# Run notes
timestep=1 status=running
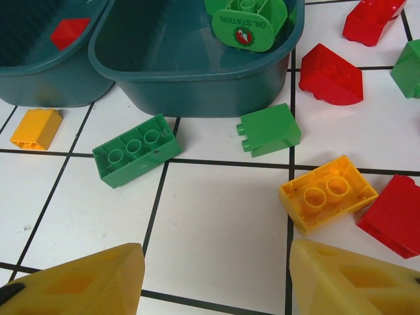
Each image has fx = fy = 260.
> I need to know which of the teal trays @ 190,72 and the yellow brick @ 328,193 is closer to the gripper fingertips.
The yellow brick.
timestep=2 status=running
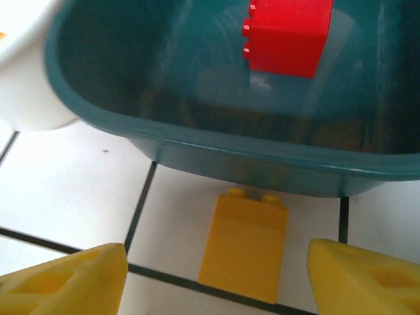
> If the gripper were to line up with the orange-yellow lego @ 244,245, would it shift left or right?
Right.
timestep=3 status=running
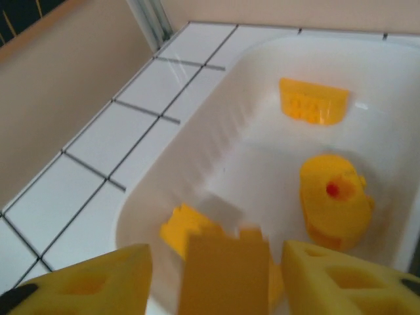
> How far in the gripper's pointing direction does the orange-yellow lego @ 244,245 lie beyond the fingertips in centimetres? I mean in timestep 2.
1.3 centimetres.
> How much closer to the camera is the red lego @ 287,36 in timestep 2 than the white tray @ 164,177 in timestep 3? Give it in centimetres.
7.5 centimetres.
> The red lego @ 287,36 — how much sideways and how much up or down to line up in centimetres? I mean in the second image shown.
Right by 3.7 centimetres, then up by 7.0 centimetres.
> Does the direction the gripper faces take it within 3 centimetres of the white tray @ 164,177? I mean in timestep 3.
No.
